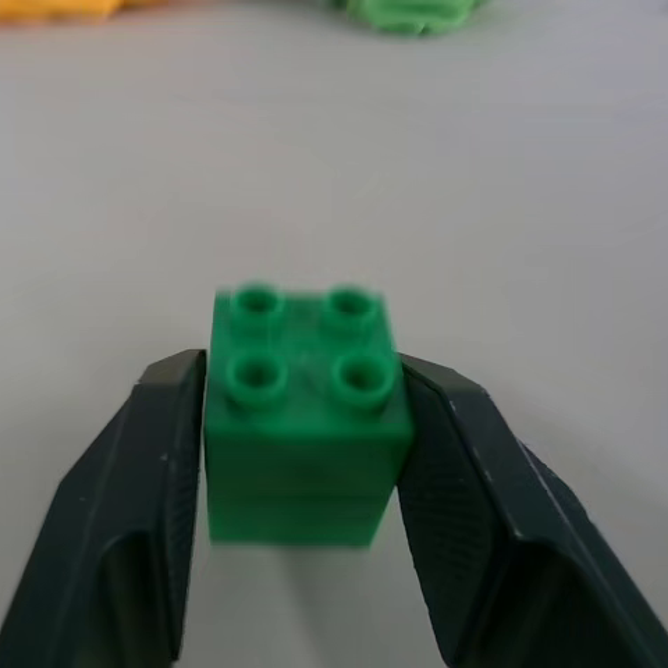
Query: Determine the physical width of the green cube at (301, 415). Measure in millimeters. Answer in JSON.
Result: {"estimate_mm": 31}
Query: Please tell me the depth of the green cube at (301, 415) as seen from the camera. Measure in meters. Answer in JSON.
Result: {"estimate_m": 0.082}
